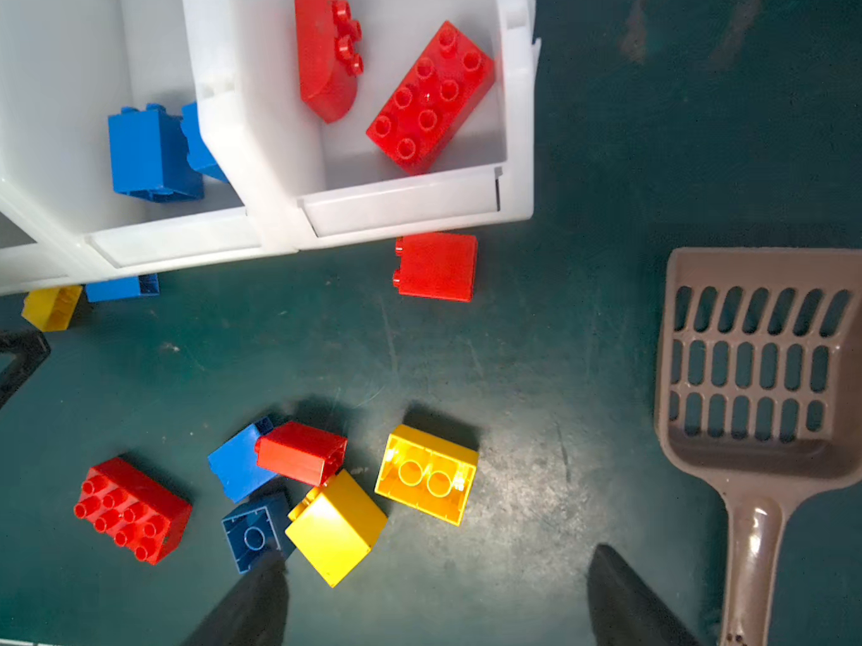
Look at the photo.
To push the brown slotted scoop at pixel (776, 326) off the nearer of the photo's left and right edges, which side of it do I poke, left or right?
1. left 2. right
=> 1
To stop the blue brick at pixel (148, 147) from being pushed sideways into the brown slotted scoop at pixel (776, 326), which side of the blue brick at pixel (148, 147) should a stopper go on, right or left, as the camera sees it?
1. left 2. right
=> 2
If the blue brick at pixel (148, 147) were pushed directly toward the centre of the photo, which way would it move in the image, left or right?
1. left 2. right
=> 2
